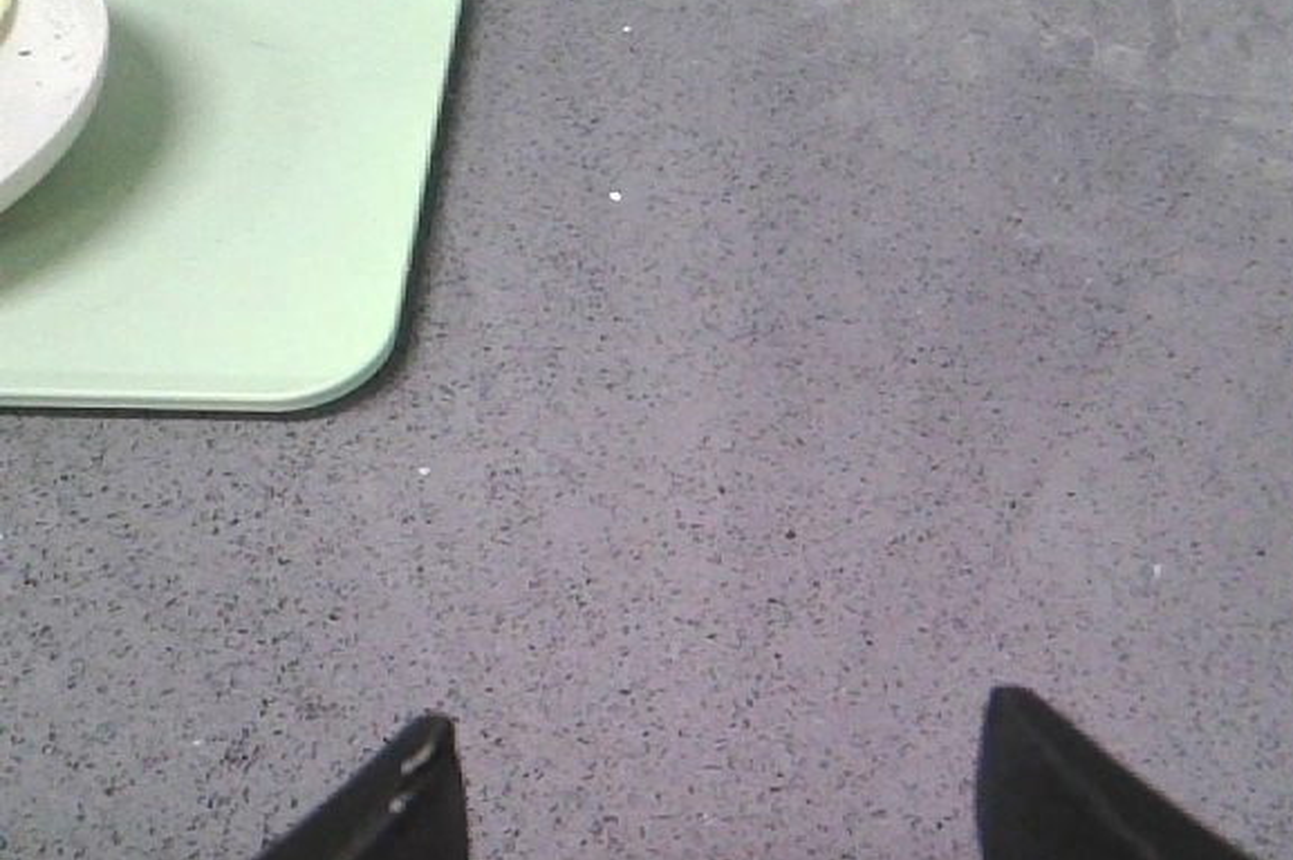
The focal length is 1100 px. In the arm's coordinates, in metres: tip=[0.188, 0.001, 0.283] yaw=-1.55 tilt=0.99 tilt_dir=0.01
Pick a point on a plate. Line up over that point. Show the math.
Plate: pixel (34, 72)
Where the gripper would land: below the picture
Offset right in the picture ≈ -0.247 m
Offset up in the picture ≈ 0.321 m
Picture right, in the arm's axes = (cos(yaw), sin(yaw)) = (cos(-1.55), sin(-1.55)) = (0.021, -1.000)
Picture up, in the arm's axes = (-sin(yaw), cos(yaw)) = (1.000, 0.021)
Move = offset right * picture right + offset up * picture up = -0.247 * (0.021, -1.000) + 0.321 * (1.000, 0.021) = (0.316, 0.254) m
New position = tip + move = (0.188, 0.001) + (0.316, 0.254) = (0.504, 0.255) m
Length of the move = sqrt(0.316^2 + 0.254^2) = 0.405 m
Lined up already (within 0.02 m)? 0.405 >= 0.02, so no
